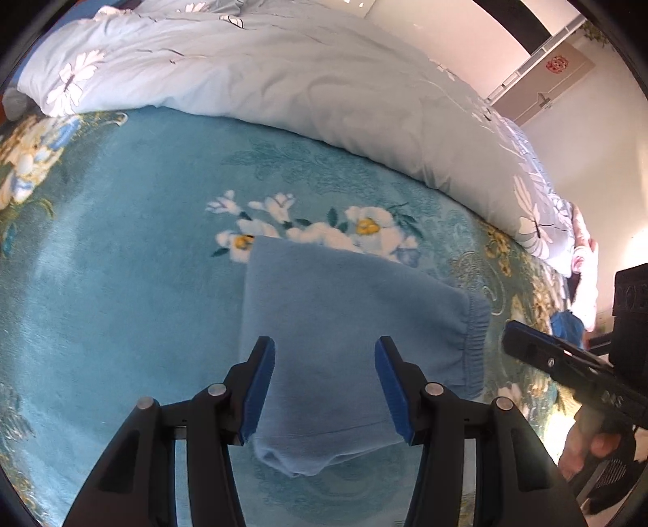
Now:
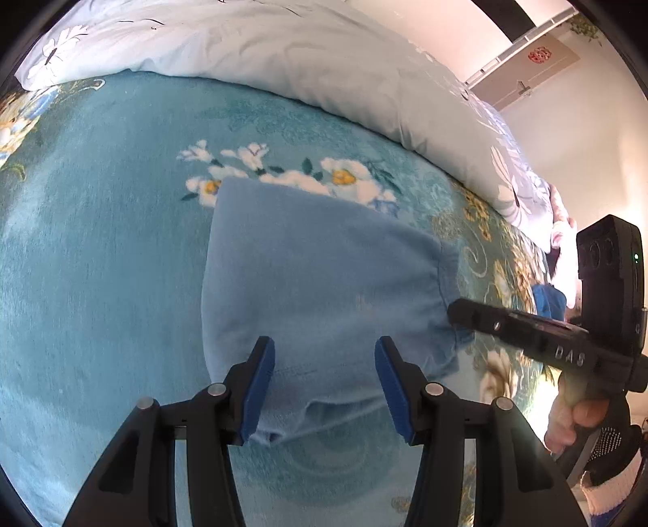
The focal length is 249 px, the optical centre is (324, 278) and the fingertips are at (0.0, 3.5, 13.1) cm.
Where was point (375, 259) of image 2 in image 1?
[398, 318]
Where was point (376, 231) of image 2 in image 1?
[401, 288]
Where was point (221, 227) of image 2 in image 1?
[255, 288]
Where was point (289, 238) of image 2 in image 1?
[318, 298]
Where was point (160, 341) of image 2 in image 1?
[197, 384]
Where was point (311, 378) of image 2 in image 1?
[331, 417]
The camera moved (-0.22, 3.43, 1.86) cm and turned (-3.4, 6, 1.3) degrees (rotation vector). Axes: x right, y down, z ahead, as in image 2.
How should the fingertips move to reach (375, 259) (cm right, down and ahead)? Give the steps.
In image 1: (398, 318)
Lens distortion: small
With the camera's turn undone = (398, 318) rotated by (3.4, -6, -1.3) degrees = (371, 301)
Parallax in y = 301 - 259 = 42 px
Pixels from centre = 301 - 278 = 23 px
Depth = (focal length × move down - pixels from centre × move ahead) / parallax = (249 × 3.43 - 23 × 1.86) / 42 = (854.07 - 42.78) / 42 = 811.29 / 42 = 19.3 cm
Right of the camera = (x - centre x) × depth / focal length = (375 - 324) × 19.3 / 249 = 4.0 cm
Down from the camera = (y - centre y) × depth / focal length = (259 - 278) × 19.3 / 249 = -1.5 cm
Offset = (right, down, depth) - fingertips = (4.0, -1.5, 19.3) - (0.0, 3.5, 13.1) = (4.0, -5.0, 6.2) cm
Between the fingers? no
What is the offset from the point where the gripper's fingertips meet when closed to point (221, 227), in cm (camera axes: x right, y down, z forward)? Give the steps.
In image 1: (255, 288)
Lens distortion: too large to triangulate
Estimated depth ≈ 15.4 cm
Right of the camera ≈ -6.9 cm
Down from the camera ≈ -3.4 cm
Offset = (right, down, depth) - fingertips = (-6.9, -3.4, 15.4) - (0.0, 3.5, 13.1) = (-6.9, -6.9, 2.3) cm
Between the fingers? no
